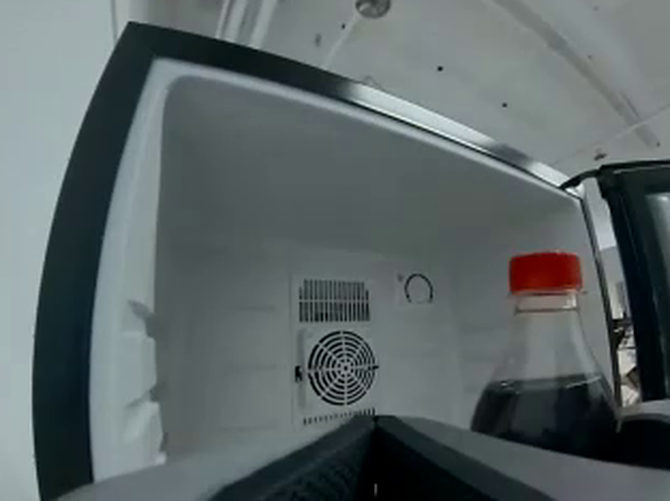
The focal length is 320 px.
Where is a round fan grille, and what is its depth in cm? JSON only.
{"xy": [343, 365], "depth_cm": 34.5}
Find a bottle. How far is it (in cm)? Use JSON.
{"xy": [572, 397], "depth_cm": 10.6}
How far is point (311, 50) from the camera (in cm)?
225.5
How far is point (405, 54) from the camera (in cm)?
232.7
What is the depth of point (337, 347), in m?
0.349
